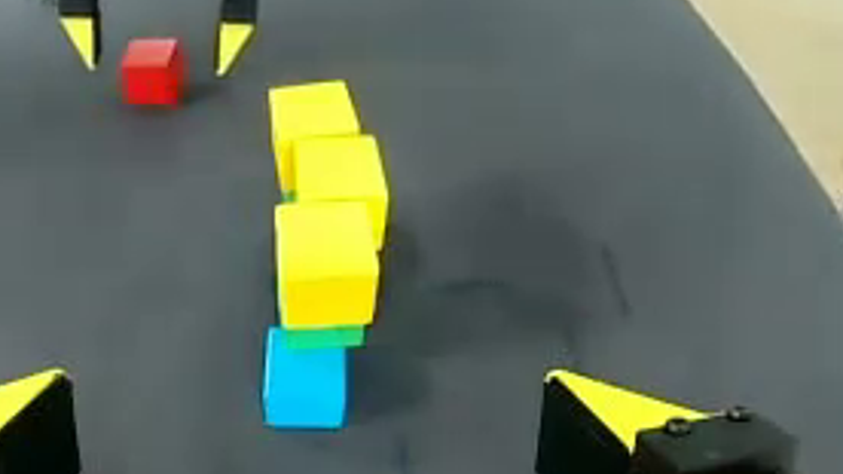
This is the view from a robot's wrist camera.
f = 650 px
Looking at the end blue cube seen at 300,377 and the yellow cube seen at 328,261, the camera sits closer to the yellow cube.
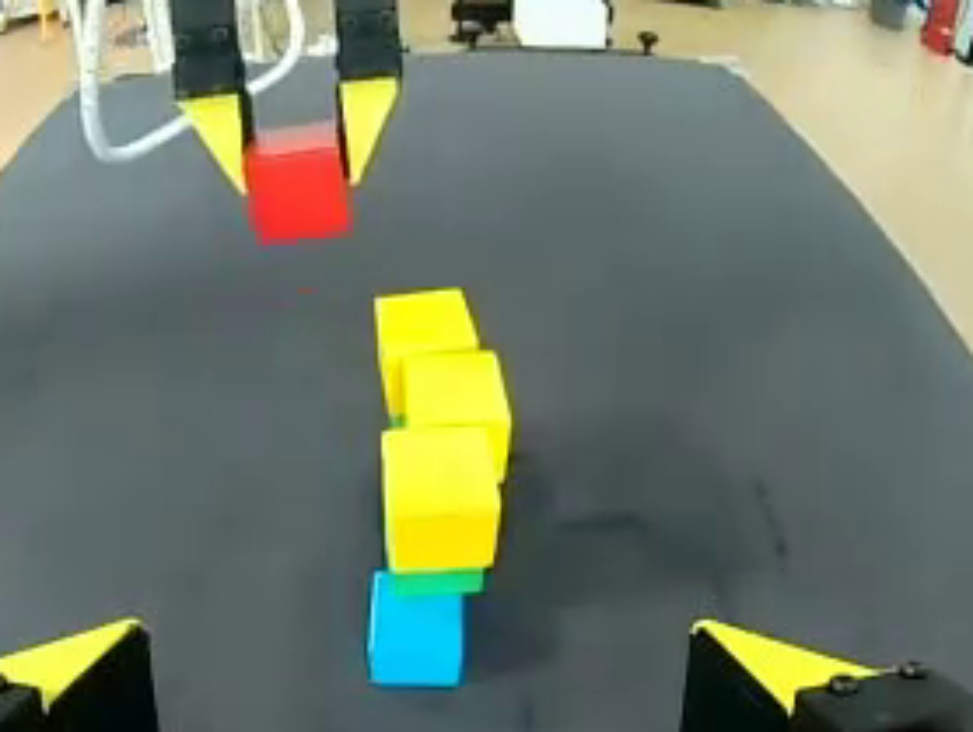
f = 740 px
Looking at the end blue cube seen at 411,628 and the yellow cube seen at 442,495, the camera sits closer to the yellow cube.
